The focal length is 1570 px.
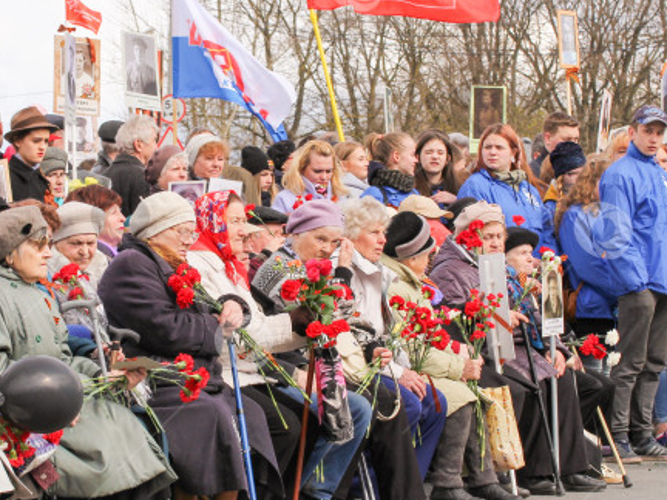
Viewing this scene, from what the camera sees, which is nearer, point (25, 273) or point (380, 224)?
point (25, 273)

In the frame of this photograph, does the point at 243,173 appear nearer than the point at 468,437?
No

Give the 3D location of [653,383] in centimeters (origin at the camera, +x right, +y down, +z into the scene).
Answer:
(235, 98, 1155)

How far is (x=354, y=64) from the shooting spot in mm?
36023

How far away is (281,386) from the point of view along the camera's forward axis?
845 centimetres

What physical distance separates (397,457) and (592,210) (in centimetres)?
349

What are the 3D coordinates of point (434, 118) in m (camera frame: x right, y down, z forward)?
(2.33, -3.04, 36.25)

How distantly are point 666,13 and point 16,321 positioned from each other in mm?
34897

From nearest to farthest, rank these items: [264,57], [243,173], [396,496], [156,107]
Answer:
[396,496]
[243,173]
[156,107]
[264,57]

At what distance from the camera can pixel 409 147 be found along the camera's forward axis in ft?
39.4

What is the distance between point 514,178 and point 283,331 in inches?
155

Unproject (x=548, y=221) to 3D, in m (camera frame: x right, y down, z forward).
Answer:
(1.65, -0.22, 12.05)

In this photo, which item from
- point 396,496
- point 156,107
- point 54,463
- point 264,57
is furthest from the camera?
point 264,57

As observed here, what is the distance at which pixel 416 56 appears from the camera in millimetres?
36493

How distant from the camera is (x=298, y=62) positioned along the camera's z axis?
111 feet

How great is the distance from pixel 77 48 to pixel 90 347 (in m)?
6.85

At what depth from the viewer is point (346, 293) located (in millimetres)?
8149

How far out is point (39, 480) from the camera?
6802 millimetres

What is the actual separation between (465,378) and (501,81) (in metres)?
29.6

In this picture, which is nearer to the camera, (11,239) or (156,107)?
(11,239)

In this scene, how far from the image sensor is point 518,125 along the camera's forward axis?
34.4m

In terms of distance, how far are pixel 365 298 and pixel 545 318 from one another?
1.48 metres

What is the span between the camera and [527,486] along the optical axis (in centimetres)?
1021
